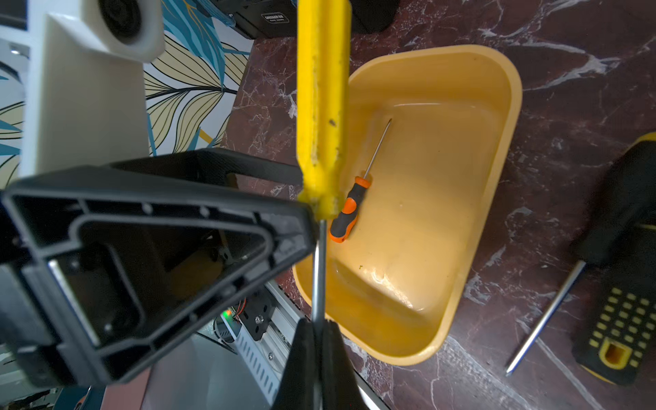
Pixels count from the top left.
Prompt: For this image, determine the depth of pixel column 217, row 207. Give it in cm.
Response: The depth is 7.2 cm.

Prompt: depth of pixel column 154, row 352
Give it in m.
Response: The depth is 0.076 m.

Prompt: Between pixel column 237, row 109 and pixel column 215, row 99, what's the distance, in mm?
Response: ~91 mm

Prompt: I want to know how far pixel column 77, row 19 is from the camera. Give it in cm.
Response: About 7.9 cm.

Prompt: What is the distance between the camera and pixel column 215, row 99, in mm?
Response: Somewhere near 570 mm.

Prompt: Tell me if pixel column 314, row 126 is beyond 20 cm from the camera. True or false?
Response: False

